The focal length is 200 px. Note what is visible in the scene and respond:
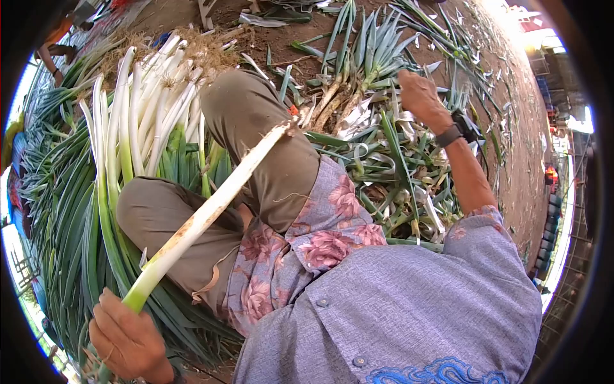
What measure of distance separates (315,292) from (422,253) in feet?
0.498

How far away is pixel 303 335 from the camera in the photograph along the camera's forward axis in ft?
0.541

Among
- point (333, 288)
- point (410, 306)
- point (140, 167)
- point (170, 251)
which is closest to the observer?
point (170, 251)

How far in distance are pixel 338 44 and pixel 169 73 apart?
2.144 feet

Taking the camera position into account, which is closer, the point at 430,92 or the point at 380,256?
the point at 380,256

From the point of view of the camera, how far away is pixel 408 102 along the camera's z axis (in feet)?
0.959

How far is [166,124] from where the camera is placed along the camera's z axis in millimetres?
374

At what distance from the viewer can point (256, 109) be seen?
24.6 cm

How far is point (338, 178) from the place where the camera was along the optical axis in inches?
12.49

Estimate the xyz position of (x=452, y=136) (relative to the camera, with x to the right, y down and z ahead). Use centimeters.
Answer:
(26.4, -9.9, 25.6)

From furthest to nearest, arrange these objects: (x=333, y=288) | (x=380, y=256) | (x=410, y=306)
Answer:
(x=380, y=256)
(x=333, y=288)
(x=410, y=306)

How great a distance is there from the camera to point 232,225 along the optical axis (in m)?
0.483

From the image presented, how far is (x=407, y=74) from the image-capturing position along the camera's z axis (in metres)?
0.278

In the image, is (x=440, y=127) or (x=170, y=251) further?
(x=440, y=127)

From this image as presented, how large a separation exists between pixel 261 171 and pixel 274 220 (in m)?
0.097

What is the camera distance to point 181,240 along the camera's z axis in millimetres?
137

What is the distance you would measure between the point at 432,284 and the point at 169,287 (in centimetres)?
48.4

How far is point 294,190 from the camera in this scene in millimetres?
288

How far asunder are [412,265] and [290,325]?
6.08 inches

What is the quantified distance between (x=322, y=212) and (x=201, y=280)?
0.802 feet

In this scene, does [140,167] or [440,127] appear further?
[140,167]

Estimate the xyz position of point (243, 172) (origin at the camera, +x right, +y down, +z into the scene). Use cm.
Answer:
(-5.3, -2.0, 17.7)

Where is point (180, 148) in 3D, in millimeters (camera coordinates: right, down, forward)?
(-345, -132, 482)
